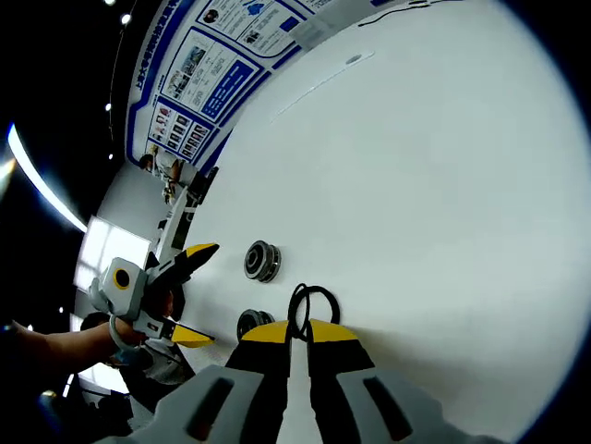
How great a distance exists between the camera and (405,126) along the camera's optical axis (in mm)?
143

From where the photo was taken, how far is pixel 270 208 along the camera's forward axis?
25.5cm

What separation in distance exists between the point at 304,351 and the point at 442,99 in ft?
0.843

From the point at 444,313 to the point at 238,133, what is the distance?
813mm

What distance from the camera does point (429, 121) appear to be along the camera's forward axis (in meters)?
0.124

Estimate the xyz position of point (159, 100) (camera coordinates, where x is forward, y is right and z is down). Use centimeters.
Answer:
(177.4, -198.2, -182.1)

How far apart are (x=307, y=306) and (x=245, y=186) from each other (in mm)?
280

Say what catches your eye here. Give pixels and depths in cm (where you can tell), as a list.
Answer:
- black rubber ring (323, 293)
- white table (443, 186): 10.4 cm

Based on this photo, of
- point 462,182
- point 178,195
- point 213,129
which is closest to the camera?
point 462,182

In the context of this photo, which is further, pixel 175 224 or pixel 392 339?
pixel 175 224

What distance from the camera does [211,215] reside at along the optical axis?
475mm

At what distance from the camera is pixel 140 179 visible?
312.1 cm

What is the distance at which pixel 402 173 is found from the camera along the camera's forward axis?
13.3 cm

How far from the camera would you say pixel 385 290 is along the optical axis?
111 mm

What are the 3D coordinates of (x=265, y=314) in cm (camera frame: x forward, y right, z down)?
(16.5, -3.1, 7.7)

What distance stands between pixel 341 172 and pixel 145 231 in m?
4.398

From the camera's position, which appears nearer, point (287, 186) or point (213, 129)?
point (287, 186)

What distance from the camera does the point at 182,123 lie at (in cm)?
224.1
